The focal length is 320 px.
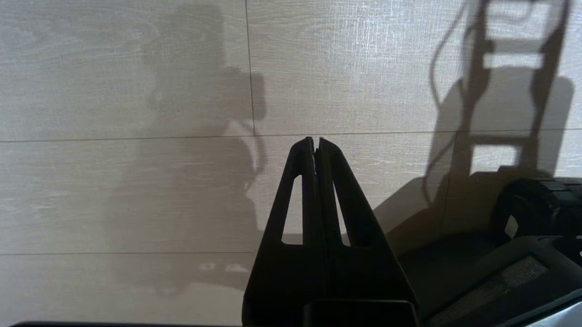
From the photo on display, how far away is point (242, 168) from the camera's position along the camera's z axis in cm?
47.2

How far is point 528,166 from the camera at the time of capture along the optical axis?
46.8cm

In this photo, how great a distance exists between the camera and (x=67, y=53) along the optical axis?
0.416 metres

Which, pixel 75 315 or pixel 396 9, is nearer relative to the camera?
pixel 396 9

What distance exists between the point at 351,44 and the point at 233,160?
0.225 m

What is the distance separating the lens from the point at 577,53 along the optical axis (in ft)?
1.344

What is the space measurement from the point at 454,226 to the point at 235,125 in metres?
0.369

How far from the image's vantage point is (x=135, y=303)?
0.567m

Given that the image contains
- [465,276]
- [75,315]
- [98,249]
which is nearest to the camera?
[465,276]

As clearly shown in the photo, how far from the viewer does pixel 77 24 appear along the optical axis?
0.403 meters

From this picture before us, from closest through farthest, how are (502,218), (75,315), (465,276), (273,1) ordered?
1. (465,276)
2. (273,1)
3. (502,218)
4. (75,315)

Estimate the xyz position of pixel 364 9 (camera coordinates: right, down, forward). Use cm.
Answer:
(9.0, -18.9, 39.4)

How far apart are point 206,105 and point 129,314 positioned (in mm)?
420

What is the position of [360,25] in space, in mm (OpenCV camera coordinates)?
(87, -173, 401)

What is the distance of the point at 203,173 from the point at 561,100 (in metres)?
0.503

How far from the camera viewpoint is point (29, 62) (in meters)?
0.421

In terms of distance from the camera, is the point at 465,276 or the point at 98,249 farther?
the point at 98,249

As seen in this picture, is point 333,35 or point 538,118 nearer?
point 333,35

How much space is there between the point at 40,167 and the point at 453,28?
24.07 inches

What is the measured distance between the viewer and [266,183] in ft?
1.574

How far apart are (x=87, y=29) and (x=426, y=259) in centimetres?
55.4

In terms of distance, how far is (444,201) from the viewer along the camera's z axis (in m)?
0.489

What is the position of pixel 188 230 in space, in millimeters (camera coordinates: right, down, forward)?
(-163, 106, 511)
